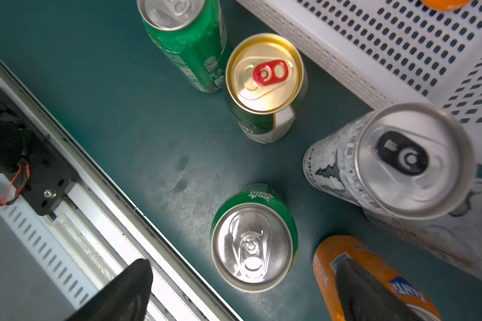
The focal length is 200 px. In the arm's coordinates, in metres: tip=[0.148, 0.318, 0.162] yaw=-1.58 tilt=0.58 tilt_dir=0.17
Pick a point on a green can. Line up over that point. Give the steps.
Green can: at (252, 247)
Spot straight below the gripper: (246, 246)
Gap right in the image ≈ 0.004 m
Gap up in the image ≈ 0.000 m
Image right, in the arm's axes = (cos(yaw), sin(yaw)) = (cos(-1.58), sin(-1.58)) = (-0.009, -1.000)
Image up, in the arm's axes = (-sin(yaw), cos(yaw)) = (1.000, -0.009)
Move = gap right * image right + gap up * image up = 0.004 * (-0.009, -1.000) + 0.000 * (1.000, -0.009) = (0.000, -0.004) m
Target = tip + move = (0.148, 0.318) + (0.000, -0.004) = (0.148, 0.314) m
Distance to move = sqrt(0.000^2 + (-0.004)^2) = 0.004 m
Lined up before moving (within 0.02 m)? 0.004 < 0.02, so yes
